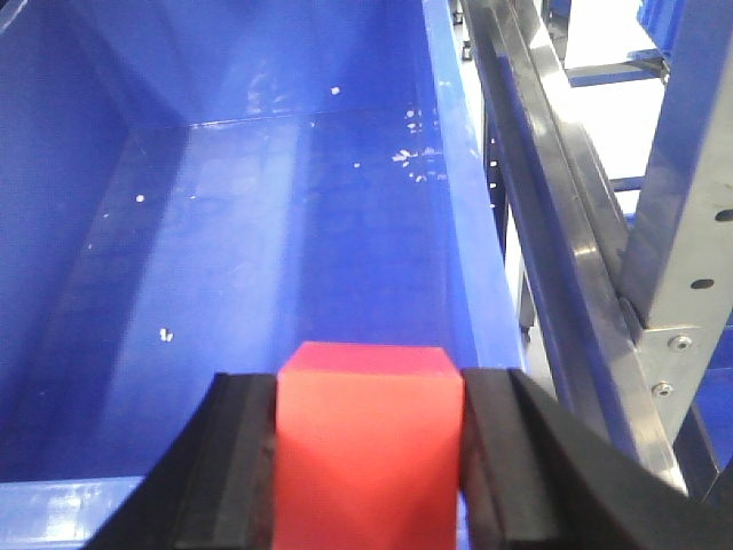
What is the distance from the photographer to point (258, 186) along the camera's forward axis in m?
0.528

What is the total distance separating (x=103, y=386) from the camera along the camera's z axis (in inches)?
16.08

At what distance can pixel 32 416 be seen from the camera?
1.308 ft

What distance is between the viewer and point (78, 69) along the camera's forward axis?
52.0cm

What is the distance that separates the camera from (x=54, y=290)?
457mm

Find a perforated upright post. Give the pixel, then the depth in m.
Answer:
(693, 218), 0.292 m

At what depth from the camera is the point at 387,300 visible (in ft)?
1.403

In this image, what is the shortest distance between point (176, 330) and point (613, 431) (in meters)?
0.310

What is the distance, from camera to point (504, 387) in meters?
0.103

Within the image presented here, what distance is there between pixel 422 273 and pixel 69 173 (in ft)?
1.035

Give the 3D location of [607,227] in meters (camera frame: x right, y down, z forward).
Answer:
(0.187, -0.021, 0.444)

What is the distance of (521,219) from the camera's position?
0.504 meters

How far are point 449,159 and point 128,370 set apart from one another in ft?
0.937

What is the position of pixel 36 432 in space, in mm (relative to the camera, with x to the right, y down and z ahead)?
(-227, 122, 391)

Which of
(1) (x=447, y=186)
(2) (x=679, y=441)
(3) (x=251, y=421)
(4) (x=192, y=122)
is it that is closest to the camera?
(3) (x=251, y=421)

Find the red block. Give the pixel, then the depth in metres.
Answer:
(367, 441), 0.100 metres

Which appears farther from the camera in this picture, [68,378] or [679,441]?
[679,441]

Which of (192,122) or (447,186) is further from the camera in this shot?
(192,122)

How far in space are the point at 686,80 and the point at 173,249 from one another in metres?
0.392
